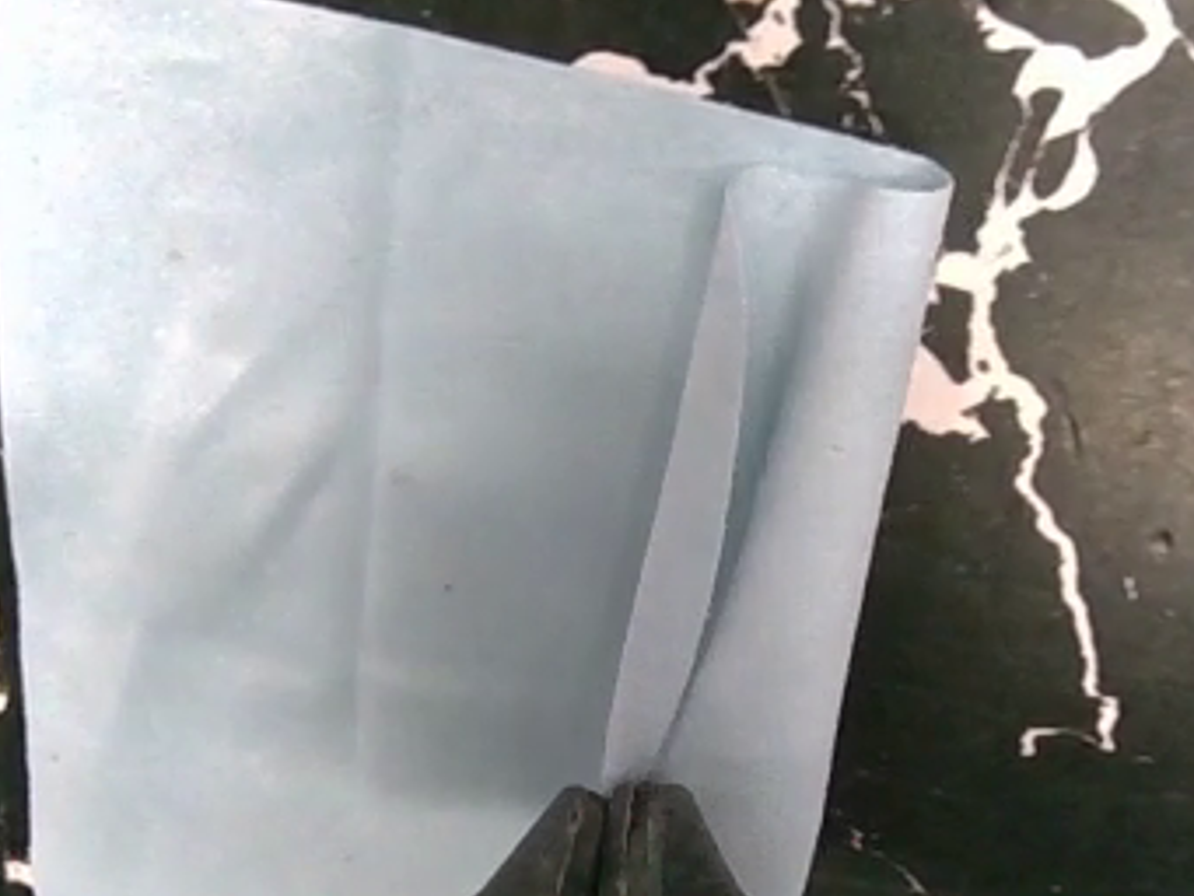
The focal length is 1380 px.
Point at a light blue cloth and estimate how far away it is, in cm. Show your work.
Location: (453, 379)
Opposite edges: (9, 467), (849, 639)
Apparent size = √((849 − 9)² + (639 − 467)²) = 857 px
Actual size ≈ 9.5 cm
Depth = focal length × actual size ÷ apparent size = 1380 × 9.5 ÷ 857 = 15.3 cm
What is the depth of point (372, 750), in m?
0.167
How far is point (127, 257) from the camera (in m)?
0.140
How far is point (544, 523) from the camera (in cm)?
14.9
